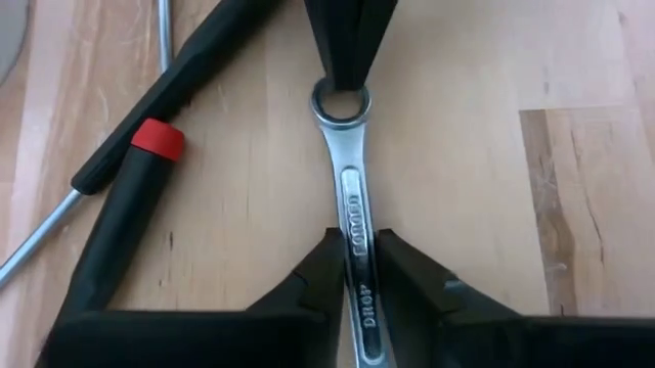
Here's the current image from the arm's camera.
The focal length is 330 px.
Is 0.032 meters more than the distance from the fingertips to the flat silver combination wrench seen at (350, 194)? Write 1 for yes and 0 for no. 1
